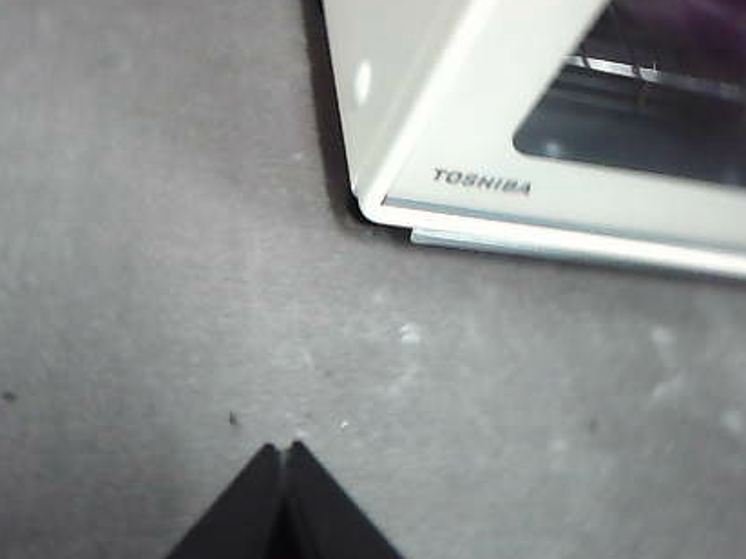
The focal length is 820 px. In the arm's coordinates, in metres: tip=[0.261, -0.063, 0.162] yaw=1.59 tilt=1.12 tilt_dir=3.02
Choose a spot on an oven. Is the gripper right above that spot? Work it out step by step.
Oven: pixel (453, 13)
Going straight down, the gripper lands: below the image
Gap right in the image: about 0.057 m
Gap up in the image: about 0.169 m
Image right, in the arm's axes = (cos(yaw), sin(yaw)) = (cos(1.59), sin(1.59)) = (-0.019, 1.000)
Image up, in the arm's axes = (-sin(yaw), cos(yaw)) = (-1.000, -0.019)
Move = gap right * image right + gap up * image up = 0.057 * (-0.019, 1.000) + 0.169 * (-1.000, -0.019) = (-0.170, 0.054) m
Target = tip + move = (0.261, -0.063) + (-0.170, 0.054) = (0.091, -0.009) m
Distance to move = sqrt((-0.170)^2 + 0.054^2) = 0.178 m
Lined up (within 0.02 m)? 0.178 >= 0.02, so no
